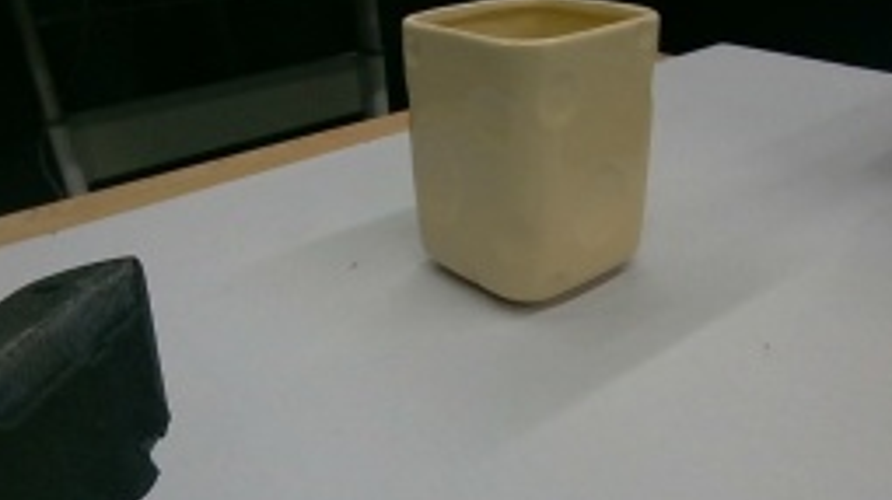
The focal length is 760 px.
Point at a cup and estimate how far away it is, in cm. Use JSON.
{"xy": [526, 61], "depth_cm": 26.0}
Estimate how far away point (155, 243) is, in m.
0.388
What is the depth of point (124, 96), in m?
1.686
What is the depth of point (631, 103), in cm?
29.3
